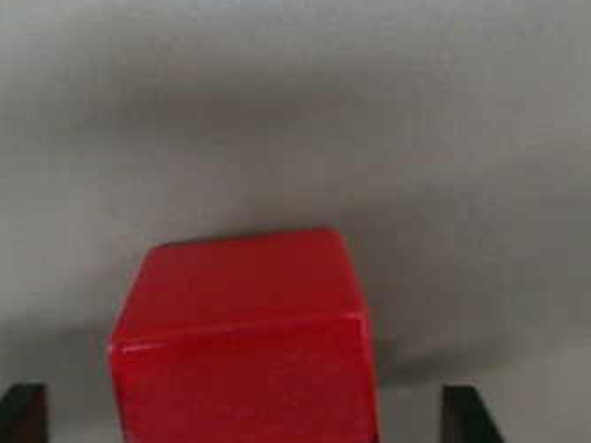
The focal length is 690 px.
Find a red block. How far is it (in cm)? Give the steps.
Pixel: (241, 358)
Opposite edges: (119, 404), (373, 372)
Span in pixels = sqrt((373 - 119)^2 + (404 - 372)^2) = 256 px
Physical span ≈ 5.0 cm
Depth = focal length * physical span / span in pixels = 690 * 5.0 / 256 = 13.5 cm
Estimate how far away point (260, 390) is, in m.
0.135
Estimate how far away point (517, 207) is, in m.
0.176
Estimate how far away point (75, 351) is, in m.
0.180
